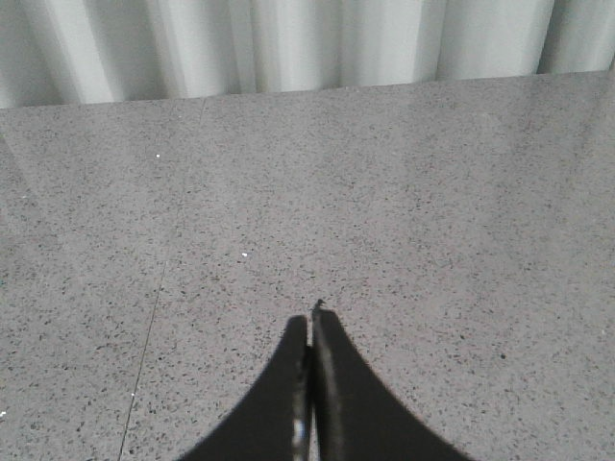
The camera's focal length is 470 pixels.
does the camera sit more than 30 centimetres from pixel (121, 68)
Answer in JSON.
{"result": true}

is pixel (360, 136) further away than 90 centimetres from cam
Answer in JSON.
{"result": false}

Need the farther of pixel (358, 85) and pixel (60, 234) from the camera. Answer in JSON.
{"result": "pixel (358, 85)"}

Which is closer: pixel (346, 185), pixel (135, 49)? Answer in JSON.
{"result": "pixel (346, 185)"}

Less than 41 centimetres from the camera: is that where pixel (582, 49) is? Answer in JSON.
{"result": false}

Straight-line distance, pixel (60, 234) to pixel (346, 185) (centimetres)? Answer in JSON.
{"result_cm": 26.3}

